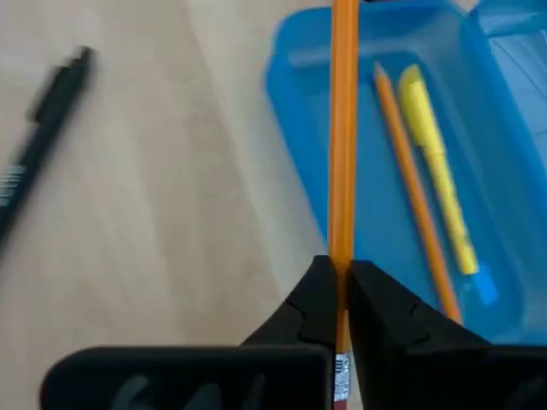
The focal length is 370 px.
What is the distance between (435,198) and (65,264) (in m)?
0.202

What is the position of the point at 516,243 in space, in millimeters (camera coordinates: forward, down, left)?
(220, 24, -154)

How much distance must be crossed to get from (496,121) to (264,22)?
0.496 feet

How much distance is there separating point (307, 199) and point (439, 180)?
8.8 cm

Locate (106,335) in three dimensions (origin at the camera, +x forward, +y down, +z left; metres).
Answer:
(0.160, 0.055, 0.070)

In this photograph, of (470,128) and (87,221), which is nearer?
(87,221)

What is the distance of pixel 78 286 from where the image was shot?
161 millimetres

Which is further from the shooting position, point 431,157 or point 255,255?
point 431,157

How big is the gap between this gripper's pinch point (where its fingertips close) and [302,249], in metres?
0.086

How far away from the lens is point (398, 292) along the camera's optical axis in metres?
0.077

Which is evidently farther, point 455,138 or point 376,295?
point 455,138

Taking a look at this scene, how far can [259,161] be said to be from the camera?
0.649 feet

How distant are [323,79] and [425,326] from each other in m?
0.183

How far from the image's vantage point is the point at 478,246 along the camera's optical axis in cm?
22.5

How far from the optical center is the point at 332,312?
0.070 m

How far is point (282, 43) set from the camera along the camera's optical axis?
0.176m

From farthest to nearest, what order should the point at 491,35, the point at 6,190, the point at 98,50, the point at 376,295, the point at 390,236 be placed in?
the point at 491,35 → the point at 390,236 → the point at 98,50 → the point at 6,190 → the point at 376,295

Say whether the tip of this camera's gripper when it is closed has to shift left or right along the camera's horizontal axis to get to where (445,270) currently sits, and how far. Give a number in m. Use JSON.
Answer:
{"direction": "right", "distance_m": 0.083}

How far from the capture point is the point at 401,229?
21.3 cm

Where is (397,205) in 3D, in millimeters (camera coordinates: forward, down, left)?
(215, 0, -74)

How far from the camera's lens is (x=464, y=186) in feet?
0.759

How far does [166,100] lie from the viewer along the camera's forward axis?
19.0 cm

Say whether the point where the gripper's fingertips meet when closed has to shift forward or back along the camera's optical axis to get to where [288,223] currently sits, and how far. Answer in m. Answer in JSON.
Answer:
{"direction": "forward", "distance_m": 0.087}

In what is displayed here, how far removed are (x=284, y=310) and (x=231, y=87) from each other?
158 millimetres

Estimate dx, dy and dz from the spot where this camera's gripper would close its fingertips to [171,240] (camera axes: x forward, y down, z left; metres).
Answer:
(0.068, -0.002, 0.066)

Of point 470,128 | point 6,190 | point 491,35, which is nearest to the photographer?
point 6,190

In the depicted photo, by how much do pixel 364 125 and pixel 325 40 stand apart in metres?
0.054
